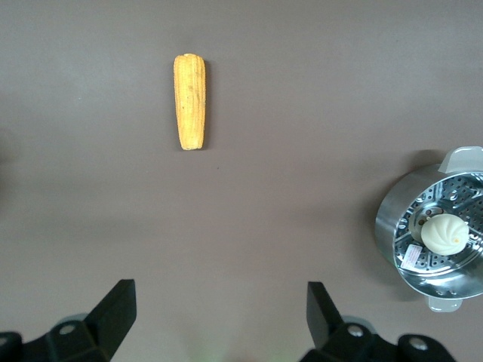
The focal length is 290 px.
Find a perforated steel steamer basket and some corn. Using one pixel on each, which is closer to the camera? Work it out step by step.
Perforated steel steamer basket: at (448, 188), depth ≈ 54.8 cm
Corn: at (190, 73), depth ≈ 46.7 cm
Comparison: 46.7 < 54.8
Closer to the camera: corn
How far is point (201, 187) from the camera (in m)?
0.558
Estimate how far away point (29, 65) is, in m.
0.506
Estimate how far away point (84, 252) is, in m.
0.595
